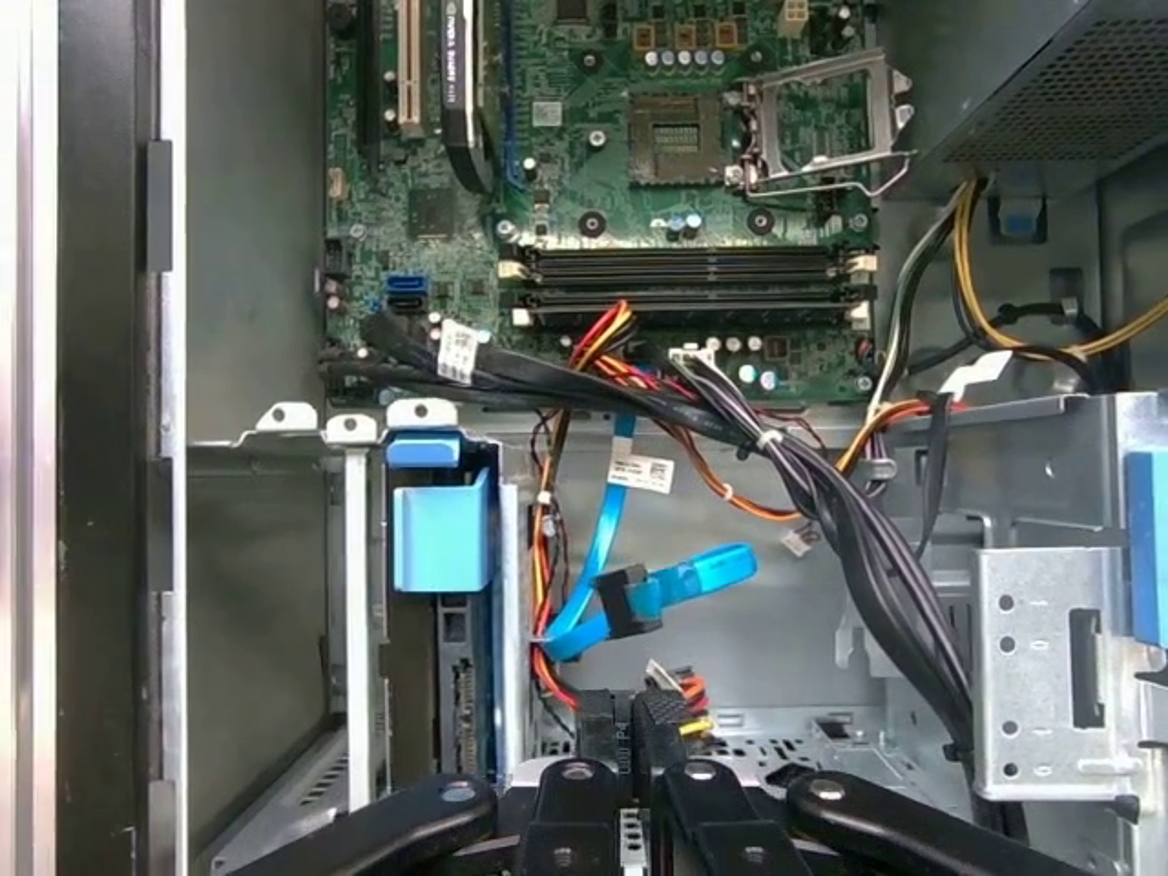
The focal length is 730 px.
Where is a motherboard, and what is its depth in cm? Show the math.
Location: (544, 163)
Endpoints: (327, 203), (871, 203)
Span in pixels = 871 − 327 = 544 px
Actual span ≈ 24.3 cm
Distance = focal length × actual span / span in pixels = 730 × 24.3 / 544 = 32.6 cm
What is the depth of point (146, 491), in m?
0.169
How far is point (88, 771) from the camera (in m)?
0.163
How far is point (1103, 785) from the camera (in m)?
0.172
